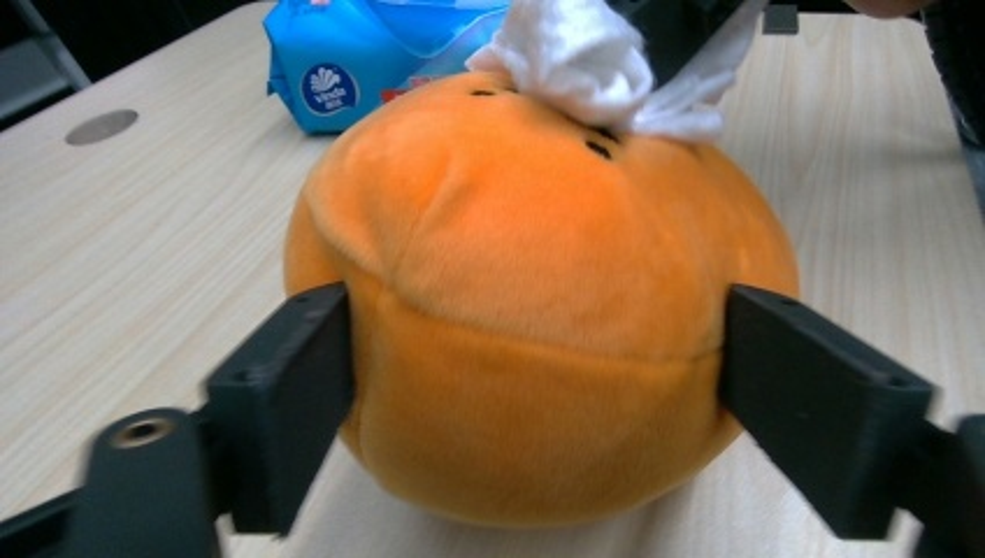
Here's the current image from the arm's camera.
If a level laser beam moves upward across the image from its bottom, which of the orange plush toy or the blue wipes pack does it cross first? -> The orange plush toy
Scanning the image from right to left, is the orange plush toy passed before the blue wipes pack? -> Yes
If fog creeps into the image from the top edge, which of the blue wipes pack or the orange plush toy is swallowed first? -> The blue wipes pack
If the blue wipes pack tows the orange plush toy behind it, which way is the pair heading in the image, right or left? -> Left
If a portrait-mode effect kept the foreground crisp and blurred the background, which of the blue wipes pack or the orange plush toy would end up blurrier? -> The blue wipes pack
